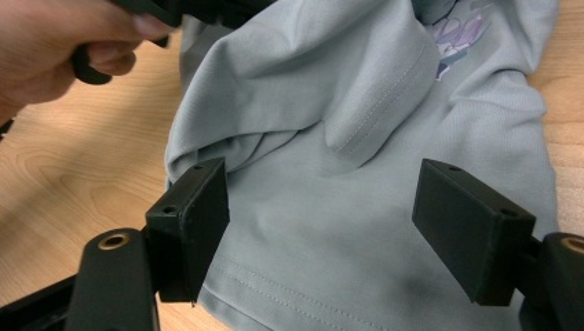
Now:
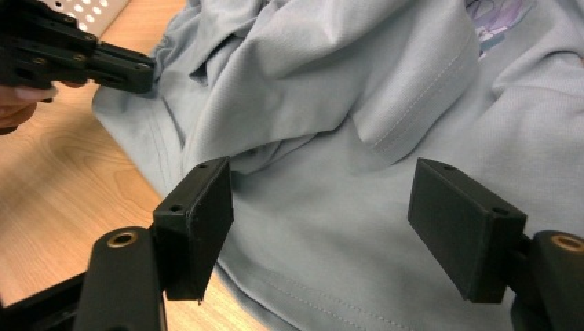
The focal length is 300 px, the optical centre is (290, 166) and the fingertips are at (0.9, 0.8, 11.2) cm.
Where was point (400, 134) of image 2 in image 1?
[362, 138]
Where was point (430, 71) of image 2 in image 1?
[386, 80]
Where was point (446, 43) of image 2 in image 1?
[400, 54]
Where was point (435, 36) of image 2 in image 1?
[390, 48]
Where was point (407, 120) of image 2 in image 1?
[367, 126]
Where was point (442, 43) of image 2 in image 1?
[396, 54]
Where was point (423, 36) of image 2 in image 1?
[378, 48]
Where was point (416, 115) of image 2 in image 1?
[376, 120]
